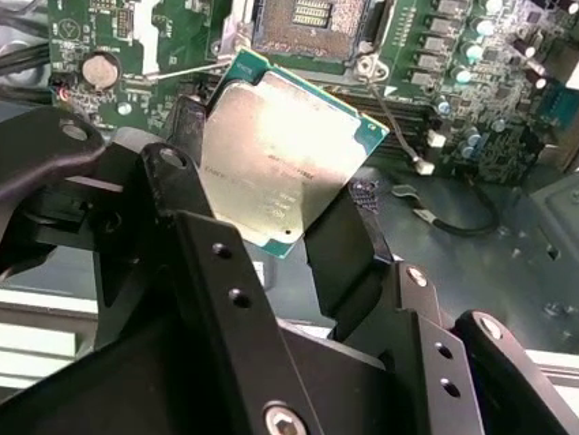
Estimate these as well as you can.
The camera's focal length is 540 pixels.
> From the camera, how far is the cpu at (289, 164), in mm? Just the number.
146
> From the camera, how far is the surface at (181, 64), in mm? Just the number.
304
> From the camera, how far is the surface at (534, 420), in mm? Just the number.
101
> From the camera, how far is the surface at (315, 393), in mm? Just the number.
80
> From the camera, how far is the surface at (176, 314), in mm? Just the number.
81
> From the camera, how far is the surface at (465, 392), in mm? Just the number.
89
